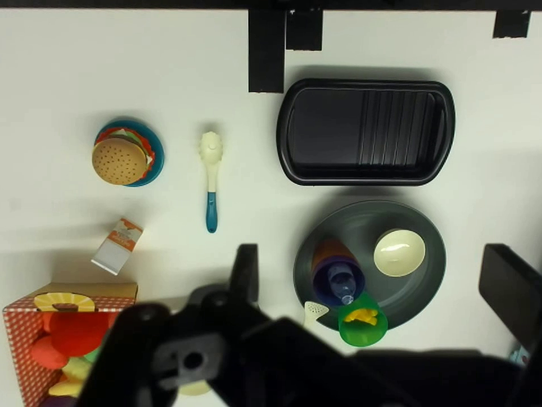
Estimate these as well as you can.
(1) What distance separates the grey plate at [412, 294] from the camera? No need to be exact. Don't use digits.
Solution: Seven hundred six millimetres
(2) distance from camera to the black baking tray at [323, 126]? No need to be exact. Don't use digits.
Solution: Six hundred five millimetres
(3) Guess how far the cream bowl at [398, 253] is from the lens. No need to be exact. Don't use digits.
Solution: Six hundred forty-nine millimetres
